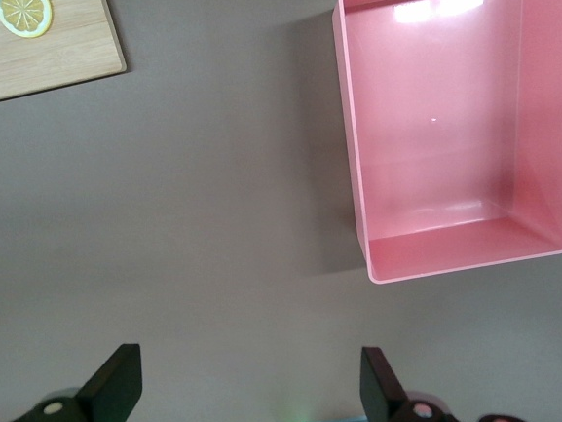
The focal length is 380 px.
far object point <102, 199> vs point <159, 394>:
Point <159, 394>.
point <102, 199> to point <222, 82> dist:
0.224 m.
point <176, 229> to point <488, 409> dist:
0.612 m.
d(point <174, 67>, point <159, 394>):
0.508 m.
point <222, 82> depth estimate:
0.462 m.
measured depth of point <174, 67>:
0.455 m.
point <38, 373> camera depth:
0.594 m.
